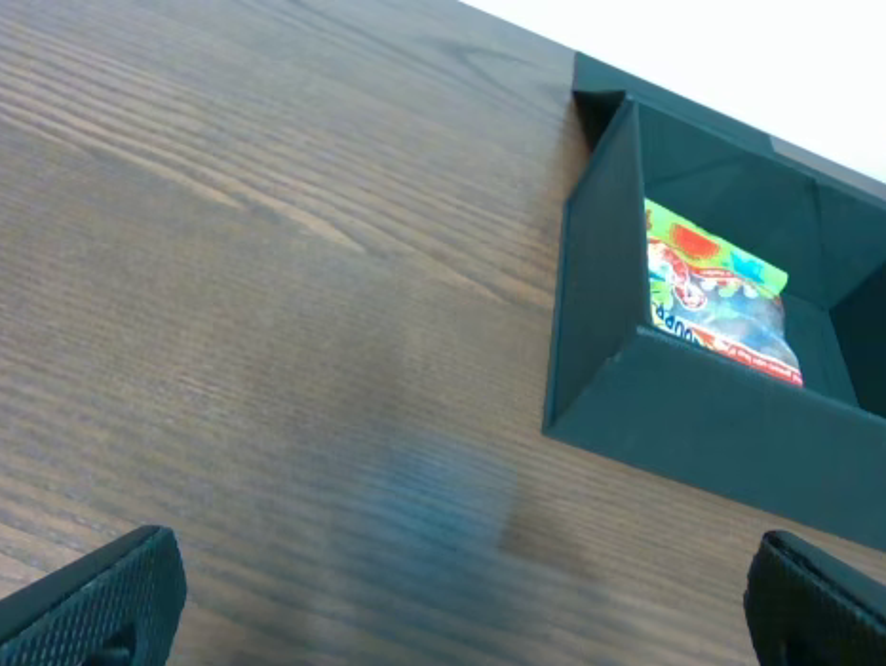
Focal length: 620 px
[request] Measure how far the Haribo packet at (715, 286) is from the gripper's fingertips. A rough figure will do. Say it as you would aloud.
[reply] Twenty-nine centimetres.
